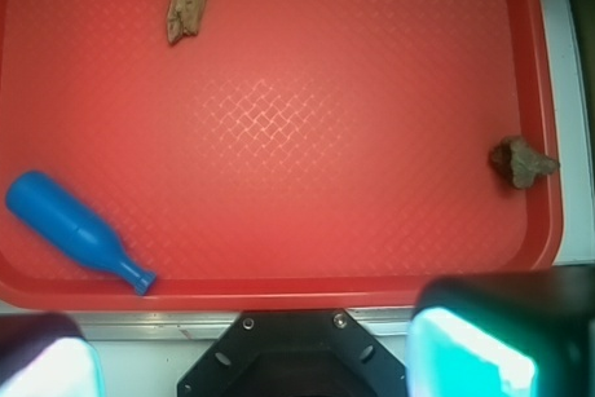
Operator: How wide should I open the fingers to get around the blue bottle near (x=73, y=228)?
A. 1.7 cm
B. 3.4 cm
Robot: B
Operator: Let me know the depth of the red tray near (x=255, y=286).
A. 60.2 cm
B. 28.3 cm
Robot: B
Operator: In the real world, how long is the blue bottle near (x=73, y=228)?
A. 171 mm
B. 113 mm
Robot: B
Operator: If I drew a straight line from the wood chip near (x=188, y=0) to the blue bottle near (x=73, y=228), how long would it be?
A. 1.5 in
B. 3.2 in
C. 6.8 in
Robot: C
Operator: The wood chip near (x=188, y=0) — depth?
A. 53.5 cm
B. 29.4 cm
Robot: B
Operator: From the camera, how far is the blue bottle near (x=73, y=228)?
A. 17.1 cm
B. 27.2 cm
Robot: B
